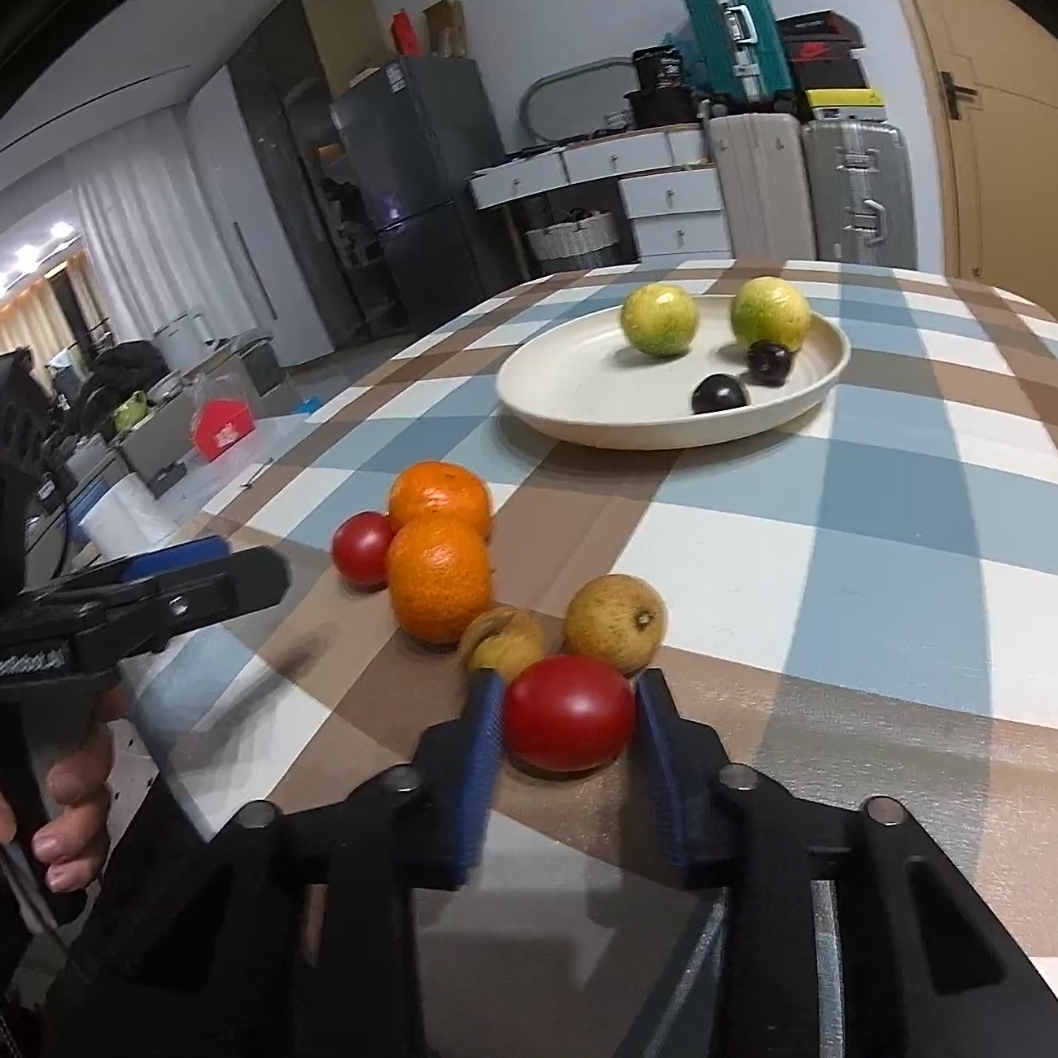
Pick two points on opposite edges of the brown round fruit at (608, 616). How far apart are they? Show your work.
True size ≈ 2.7 cm
Edge pixels: (570, 601), (663, 639)
Size in pixels = √((663 - 570)² + (639 - 601)²) = 100 px
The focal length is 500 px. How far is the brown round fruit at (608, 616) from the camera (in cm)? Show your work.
Distance from the camera = focal length × true size / size in pixels = 500 × 2.7 / 100 = 13.5 cm
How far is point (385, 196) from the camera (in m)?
1.709
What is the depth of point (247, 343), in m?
1.470
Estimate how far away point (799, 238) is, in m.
1.252
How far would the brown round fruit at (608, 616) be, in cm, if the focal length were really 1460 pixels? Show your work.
Distance from the camera = focal length × true size / size in pixels = 1460 × 2.7 / 100 = 39.4 cm
